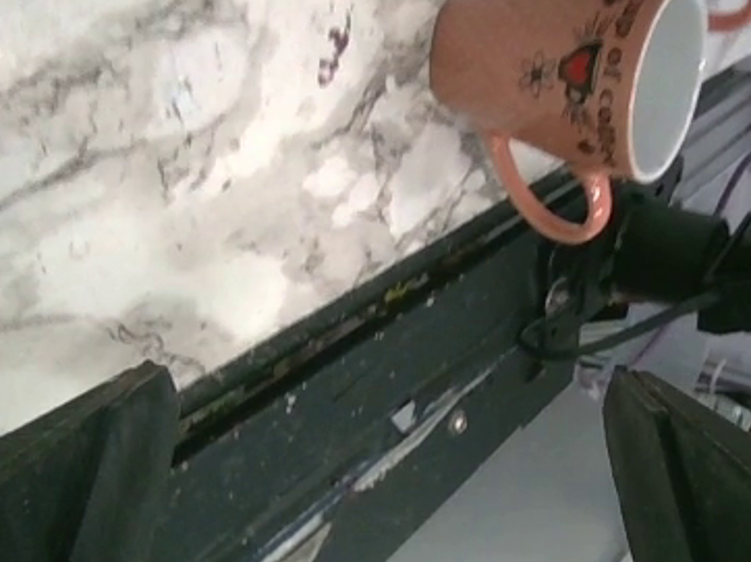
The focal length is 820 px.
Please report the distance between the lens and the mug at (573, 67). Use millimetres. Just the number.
268
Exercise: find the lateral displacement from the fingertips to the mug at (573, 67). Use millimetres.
right by 55
